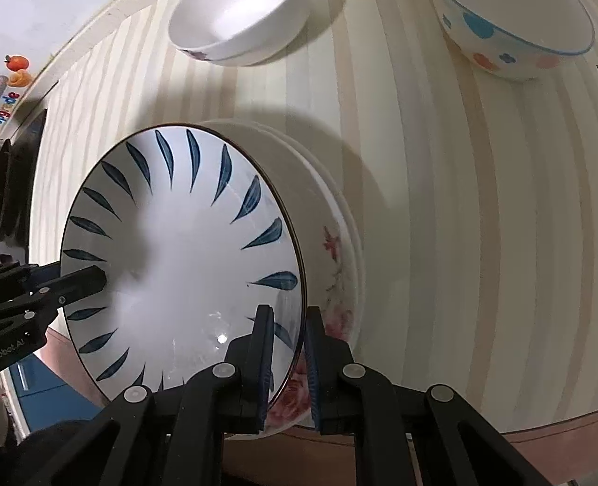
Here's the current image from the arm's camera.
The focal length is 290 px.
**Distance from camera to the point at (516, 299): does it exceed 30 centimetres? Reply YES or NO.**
NO.

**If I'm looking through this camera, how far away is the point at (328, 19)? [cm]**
18 centimetres.

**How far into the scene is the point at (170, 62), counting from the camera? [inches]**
9 inches.

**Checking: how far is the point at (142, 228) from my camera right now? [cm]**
18 centimetres.

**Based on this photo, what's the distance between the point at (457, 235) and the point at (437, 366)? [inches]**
3 inches.

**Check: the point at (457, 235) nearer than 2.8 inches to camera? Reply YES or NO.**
NO.

